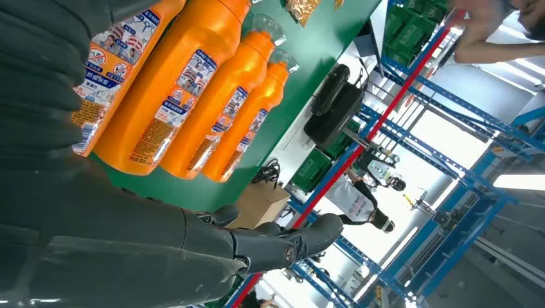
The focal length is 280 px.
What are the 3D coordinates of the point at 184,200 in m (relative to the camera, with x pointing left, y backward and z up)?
(0.206, -0.648, -0.102)

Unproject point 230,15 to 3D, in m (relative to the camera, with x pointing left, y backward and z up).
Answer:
(0.049, -0.327, 0.170)

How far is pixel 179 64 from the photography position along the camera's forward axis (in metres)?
0.32

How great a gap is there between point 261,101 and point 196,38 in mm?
221

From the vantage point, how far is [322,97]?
2.893 feet

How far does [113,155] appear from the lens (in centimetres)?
31.9

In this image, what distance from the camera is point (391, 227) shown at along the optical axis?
293.2cm

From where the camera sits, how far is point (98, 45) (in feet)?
0.75

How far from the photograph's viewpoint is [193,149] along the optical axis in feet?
1.41

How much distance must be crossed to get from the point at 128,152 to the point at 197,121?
11.8 centimetres

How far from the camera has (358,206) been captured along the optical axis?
9.858 feet

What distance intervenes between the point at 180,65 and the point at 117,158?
0.13 meters

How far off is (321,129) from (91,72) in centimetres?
86.9

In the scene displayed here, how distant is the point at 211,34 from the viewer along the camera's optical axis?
32.0 cm

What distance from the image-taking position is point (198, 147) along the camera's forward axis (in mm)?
433

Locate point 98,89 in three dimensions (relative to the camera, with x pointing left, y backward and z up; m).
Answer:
(0.156, -0.246, 0.061)

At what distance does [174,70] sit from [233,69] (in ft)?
0.39
